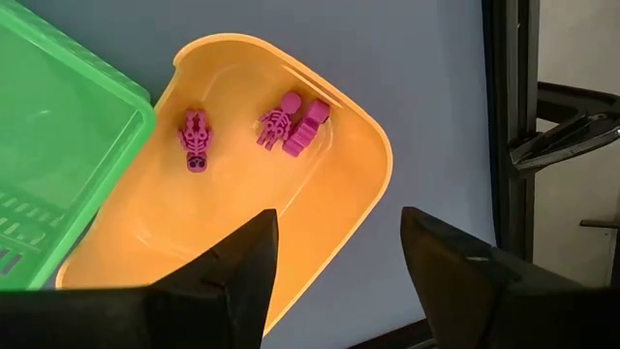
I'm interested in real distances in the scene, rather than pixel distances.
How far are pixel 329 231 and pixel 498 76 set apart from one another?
13.7cm

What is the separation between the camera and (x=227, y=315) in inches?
2.31

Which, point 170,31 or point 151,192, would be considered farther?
point 151,192

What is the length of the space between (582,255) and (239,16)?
6.012 feet

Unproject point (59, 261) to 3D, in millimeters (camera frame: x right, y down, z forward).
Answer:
(-108, 38, 137)

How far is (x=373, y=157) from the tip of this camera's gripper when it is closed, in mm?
54

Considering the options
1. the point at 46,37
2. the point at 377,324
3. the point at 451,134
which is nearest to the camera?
the point at 46,37

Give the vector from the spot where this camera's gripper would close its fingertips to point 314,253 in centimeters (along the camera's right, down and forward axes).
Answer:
(-0.7, 2.4, 5.8)

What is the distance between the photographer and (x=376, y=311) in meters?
0.266

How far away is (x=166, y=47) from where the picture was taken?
0.523ft

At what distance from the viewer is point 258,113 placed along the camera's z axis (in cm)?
17.9

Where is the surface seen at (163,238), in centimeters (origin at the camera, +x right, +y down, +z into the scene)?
(-9.2, 4.2, 20.0)

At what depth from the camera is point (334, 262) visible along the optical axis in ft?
0.775

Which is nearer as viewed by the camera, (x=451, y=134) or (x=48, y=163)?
(x=48, y=163)

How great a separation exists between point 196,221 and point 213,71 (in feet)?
0.308

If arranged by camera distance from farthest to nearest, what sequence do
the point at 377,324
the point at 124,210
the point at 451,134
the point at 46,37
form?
the point at 377,324 → the point at 451,134 → the point at 124,210 → the point at 46,37

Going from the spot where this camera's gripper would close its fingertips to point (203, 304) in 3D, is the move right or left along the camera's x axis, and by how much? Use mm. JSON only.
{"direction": "left", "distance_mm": 27}

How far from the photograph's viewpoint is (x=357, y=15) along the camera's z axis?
0.552 feet

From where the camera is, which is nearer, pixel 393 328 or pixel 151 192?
pixel 151 192

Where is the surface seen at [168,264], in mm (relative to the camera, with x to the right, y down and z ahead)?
(-89, 58, 201)

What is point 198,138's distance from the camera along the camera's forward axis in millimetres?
167

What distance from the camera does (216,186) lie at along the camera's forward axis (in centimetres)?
19.3

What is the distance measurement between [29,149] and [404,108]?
0.691 feet

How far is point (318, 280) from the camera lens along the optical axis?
0.241 m

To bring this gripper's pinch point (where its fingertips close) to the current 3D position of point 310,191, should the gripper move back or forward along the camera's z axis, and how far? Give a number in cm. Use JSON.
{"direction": "forward", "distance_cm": 8.5}

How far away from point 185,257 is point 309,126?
0.120 m
